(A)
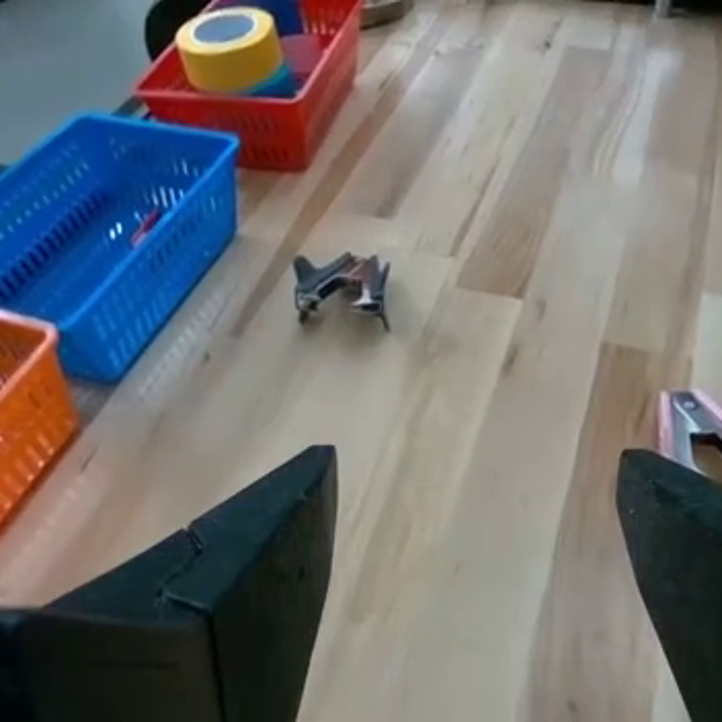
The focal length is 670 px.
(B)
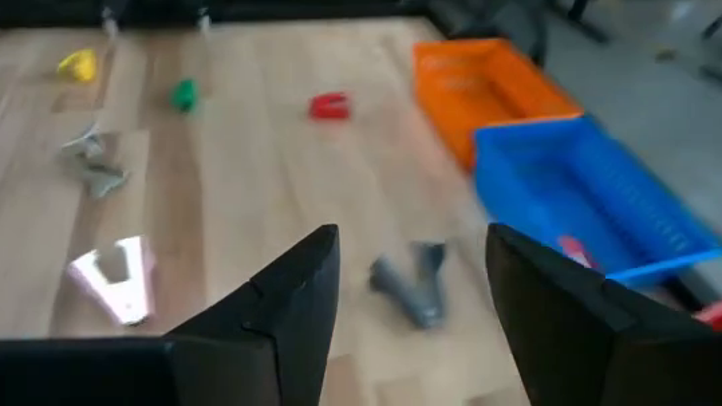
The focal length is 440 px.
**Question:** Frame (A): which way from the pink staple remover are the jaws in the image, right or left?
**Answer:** Left

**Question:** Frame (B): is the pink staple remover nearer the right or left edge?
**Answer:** Left

